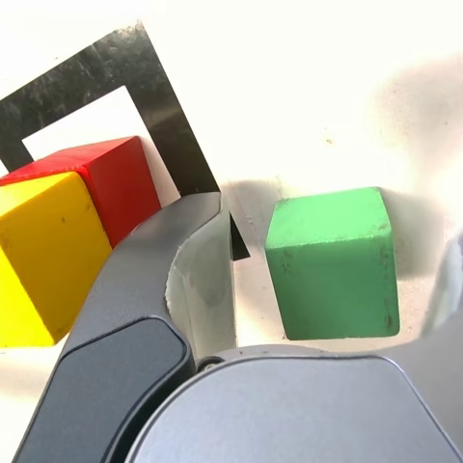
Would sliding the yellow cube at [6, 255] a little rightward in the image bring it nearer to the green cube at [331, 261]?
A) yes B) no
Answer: A
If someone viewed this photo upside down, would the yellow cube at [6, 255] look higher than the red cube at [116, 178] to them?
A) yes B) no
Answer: A
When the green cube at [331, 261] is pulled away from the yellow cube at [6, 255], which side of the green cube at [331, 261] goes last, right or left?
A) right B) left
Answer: B
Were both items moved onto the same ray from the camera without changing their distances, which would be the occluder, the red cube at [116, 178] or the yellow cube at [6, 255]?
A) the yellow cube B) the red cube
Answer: A
